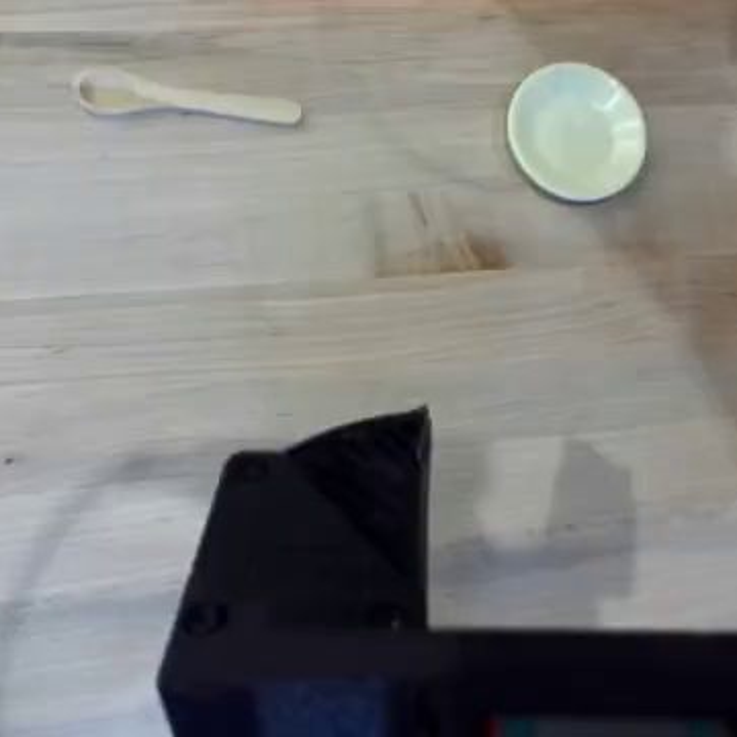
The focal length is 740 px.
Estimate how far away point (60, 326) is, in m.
0.354
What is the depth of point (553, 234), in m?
0.408
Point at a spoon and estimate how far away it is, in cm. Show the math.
Pixel: (115, 93)
Endpoints: (74, 90), (291, 100)
Apparent span = √((291 − 74)² + (100 − 90)²) = 217 px
True span ≈ 10.6 cm
Depth = focal length × true span / apparent span = 740 × 10.6 / 217 = 36.1 cm
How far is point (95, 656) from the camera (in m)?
0.336
